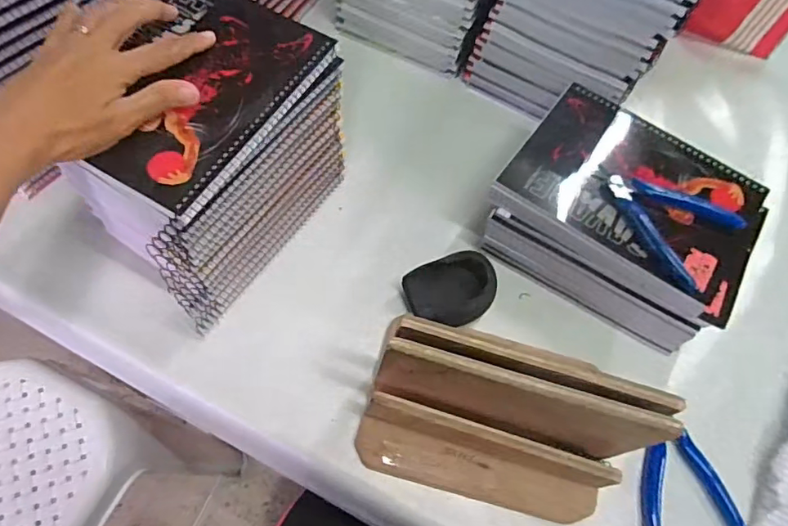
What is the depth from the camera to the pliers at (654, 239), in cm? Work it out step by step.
Opposite edges: (610, 176), (702, 293)
True span across the line of sight ≈ 12.9 cm
Apparent span = √((702 − 610)² + (293 − 176)²) = 149 px
Focal length ≈ 510 px
Depth = focal length × true span ÷ apparent span = 510 × 12.9 ÷ 149 = 44.2 cm
